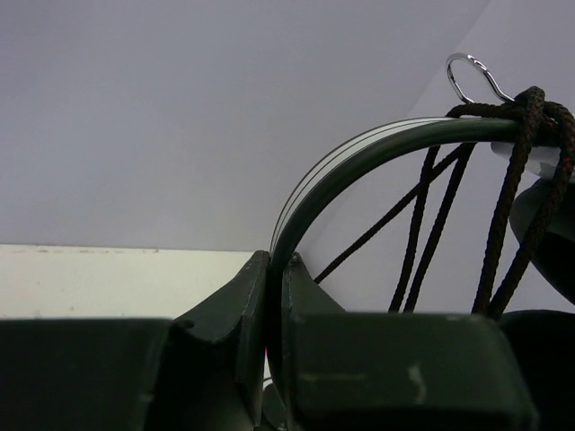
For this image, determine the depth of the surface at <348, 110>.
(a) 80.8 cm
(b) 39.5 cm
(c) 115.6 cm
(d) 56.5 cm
a
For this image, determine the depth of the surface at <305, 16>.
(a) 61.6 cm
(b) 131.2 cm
a
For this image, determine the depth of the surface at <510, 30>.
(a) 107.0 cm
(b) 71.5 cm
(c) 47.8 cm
b
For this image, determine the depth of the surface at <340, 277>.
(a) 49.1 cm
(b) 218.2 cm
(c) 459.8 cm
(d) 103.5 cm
d
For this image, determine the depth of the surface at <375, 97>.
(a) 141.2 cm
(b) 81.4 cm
b
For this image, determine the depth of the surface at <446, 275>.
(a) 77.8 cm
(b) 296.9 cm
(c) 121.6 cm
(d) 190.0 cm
a
